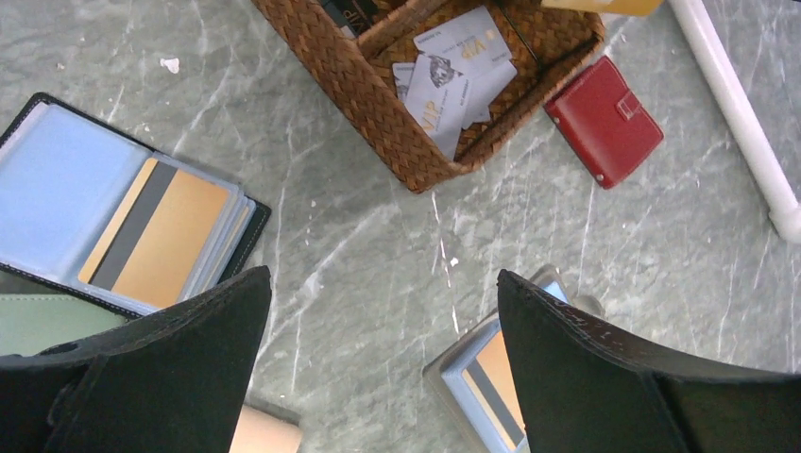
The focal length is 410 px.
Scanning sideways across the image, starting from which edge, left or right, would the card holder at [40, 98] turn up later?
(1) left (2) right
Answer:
2
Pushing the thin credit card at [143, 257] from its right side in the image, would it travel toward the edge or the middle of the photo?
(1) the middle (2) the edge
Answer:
2
